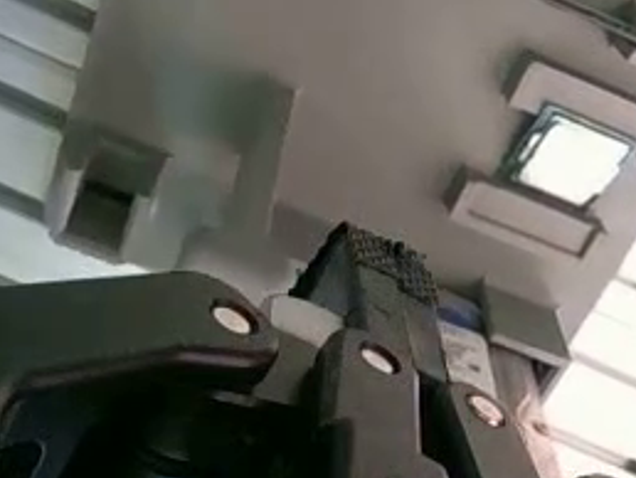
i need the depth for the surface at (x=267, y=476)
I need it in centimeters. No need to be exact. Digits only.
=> 11
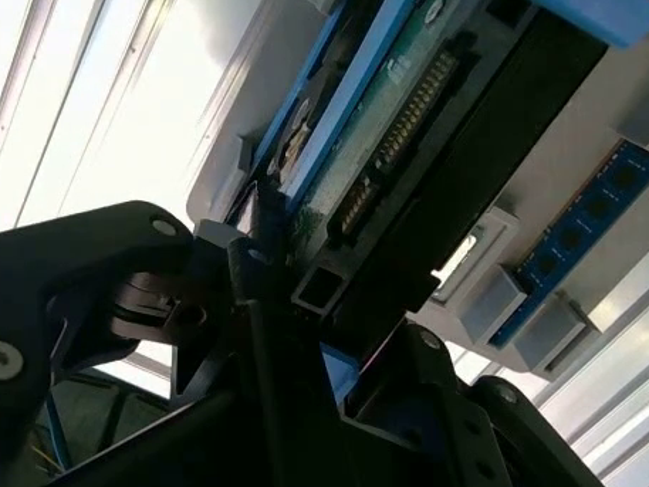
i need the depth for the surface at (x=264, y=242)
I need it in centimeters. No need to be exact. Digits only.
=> 13
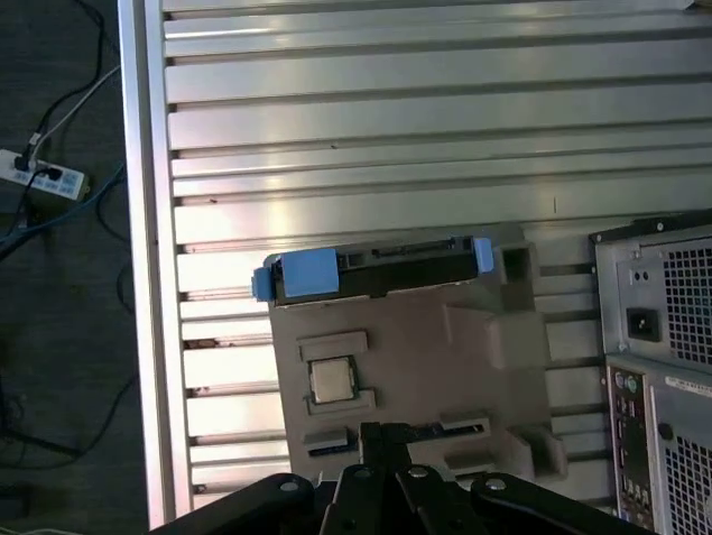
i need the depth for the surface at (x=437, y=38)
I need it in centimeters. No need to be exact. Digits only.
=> 38
